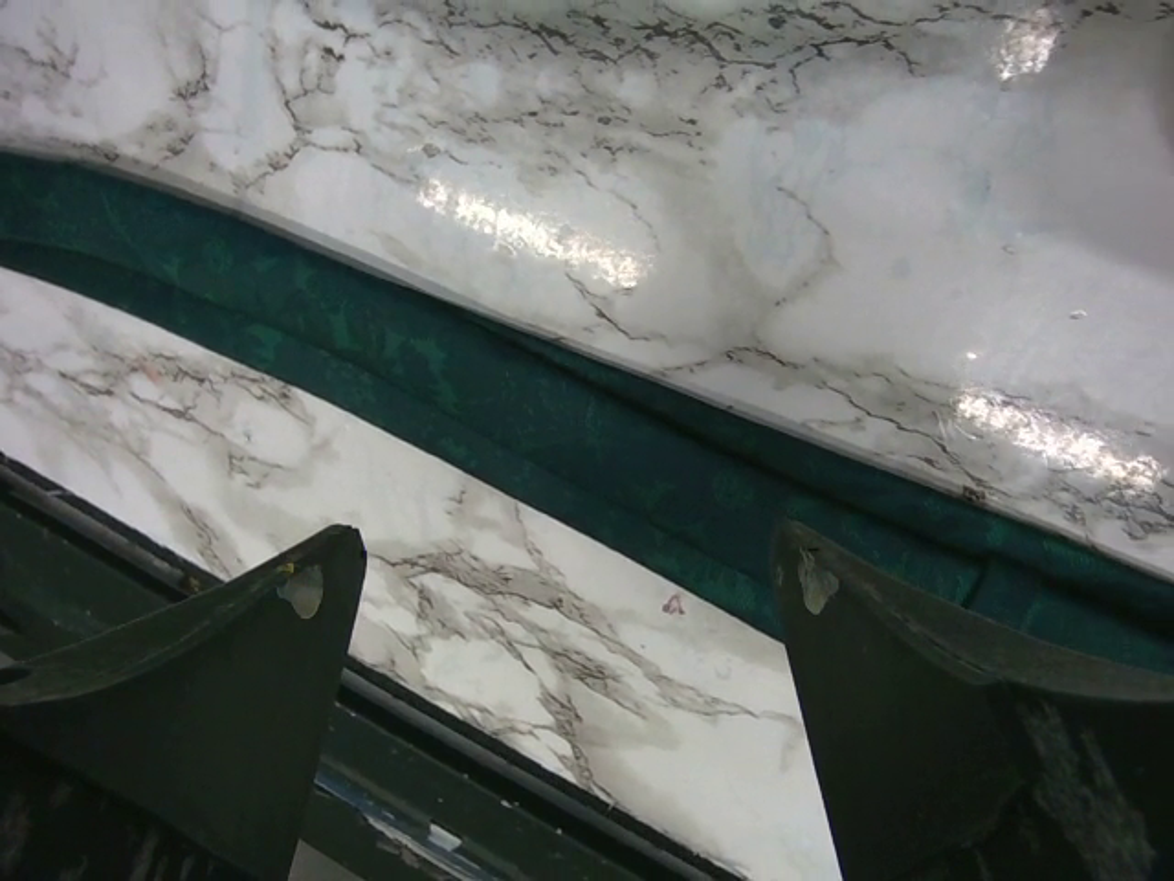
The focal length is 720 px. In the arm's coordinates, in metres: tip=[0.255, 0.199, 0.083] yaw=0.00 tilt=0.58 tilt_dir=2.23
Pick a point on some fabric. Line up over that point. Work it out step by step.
Fabric: pixel (683, 485)
Where the gripper would land: (648, 433)
Error right in the image ≈ 0.011 m
Error up in the image ≈ -0.013 m
Image right, in the arm's axes = (cos(yaw), sin(yaw)) = (cos(0.00), sin(0.00)) = (1.000, 0.000)
Image up, in the arm's axes = (-sin(yaw), cos(yaw)) = (0.000, 1.000)
Move = error right × image right + error up × image up = 0.011 × (1.000, 0.000) + (-0.013) × (0.000, 1.000) = (0.011, -0.013) m
Target = tip + move = (0.255, 0.199) + (0.011, -0.013) = (0.266, 0.186) m
Distance to move = √(0.011² + (-0.013)²) = 0.017 m
Lined up to begin with (within 0.02 m)? 0.017 < 0.02, so yes
